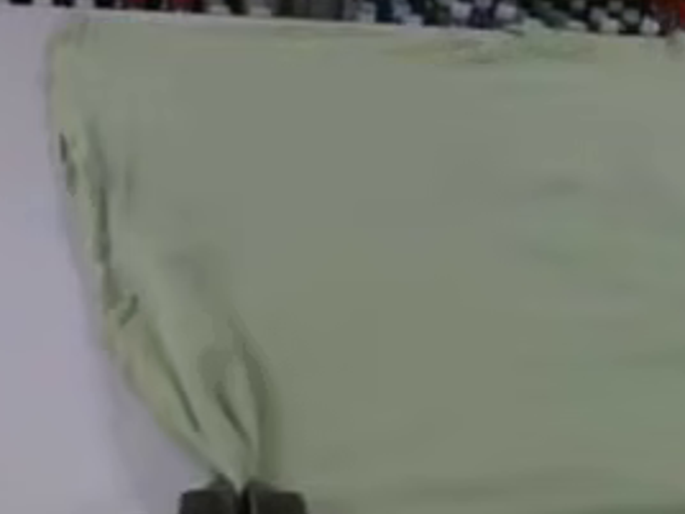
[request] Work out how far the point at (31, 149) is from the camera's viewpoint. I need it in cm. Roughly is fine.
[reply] The z-distance from the camera to the point at (31, 149) is 39 cm.
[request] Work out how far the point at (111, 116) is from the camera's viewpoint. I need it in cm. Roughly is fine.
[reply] The z-distance from the camera to the point at (111, 116) is 42 cm.
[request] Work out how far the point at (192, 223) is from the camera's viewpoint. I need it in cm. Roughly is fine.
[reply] The z-distance from the camera to the point at (192, 223) is 35 cm.
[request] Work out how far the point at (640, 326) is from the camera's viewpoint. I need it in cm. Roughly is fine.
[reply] The z-distance from the camera to the point at (640, 326) is 35 cm.
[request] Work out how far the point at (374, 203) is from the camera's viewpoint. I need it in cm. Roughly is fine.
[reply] The z-distance from the camera to the point at (374, 203) is 40 cm.
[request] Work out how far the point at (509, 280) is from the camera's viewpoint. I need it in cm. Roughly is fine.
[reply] The z-distance from the camera to the point at (509, 280) is 37 cm.
